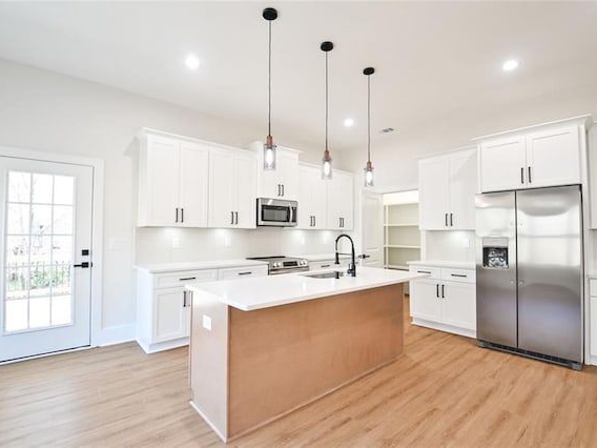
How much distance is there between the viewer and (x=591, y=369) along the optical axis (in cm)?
317

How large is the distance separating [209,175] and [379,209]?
12.2ft

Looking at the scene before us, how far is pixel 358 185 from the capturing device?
637cm

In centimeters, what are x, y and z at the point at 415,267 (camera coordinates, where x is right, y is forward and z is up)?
(176, 466, -66)

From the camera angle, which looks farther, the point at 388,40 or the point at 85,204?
the point at 85,204

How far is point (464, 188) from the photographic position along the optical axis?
441 cm

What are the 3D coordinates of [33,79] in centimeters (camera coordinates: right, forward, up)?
(-294, 345, 160)

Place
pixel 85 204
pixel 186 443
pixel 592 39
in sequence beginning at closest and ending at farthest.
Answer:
pixel 186 443 → pixel 592 39 → pixel 85 204

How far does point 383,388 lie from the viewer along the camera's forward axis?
278 centimetres

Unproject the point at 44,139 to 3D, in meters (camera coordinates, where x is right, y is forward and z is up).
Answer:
(-2.86, 3.51, 0.95)

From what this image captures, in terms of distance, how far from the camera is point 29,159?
341cm

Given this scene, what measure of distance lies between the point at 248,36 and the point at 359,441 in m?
3.40

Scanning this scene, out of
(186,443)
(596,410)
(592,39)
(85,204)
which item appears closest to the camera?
(186,443)

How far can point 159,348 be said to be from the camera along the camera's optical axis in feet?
12.1

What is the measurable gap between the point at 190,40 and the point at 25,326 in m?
3.47

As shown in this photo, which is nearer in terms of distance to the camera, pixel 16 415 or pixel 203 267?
pixel 16 415

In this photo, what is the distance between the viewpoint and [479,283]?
3.86m

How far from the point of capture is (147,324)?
3.65m

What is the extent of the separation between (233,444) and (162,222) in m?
2.69

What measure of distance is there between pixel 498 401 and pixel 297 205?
373 centimetres

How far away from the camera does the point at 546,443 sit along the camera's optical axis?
2.06 metres

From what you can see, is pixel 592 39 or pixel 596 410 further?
pixel 592 39

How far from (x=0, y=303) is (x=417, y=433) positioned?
4128 millimetres
